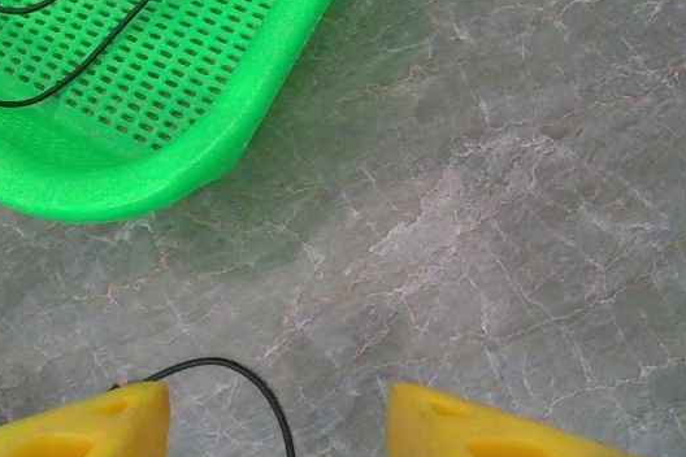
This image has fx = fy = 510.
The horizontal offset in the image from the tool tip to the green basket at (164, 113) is 6 cm to the left.
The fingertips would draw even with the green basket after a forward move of 19 cm.
